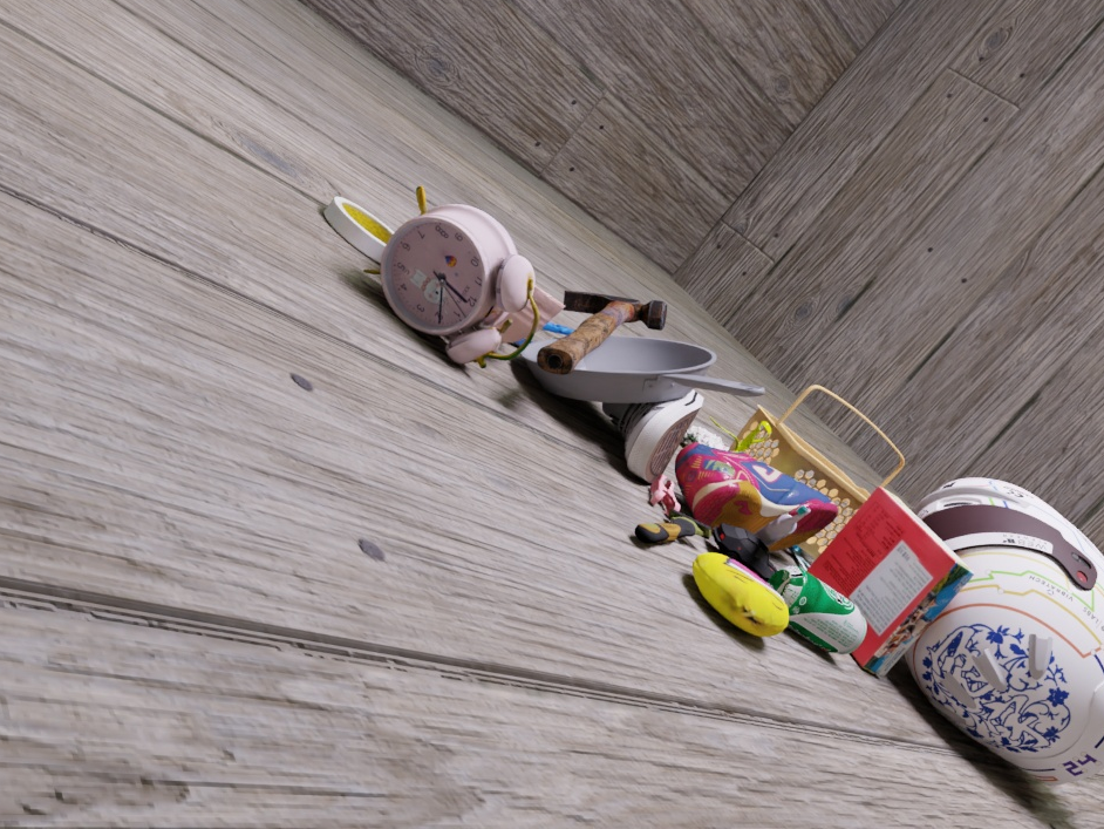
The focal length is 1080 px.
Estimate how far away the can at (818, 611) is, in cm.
100.5
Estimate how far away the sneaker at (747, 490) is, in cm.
115.5
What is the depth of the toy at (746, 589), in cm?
89.5
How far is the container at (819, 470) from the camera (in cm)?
128.5
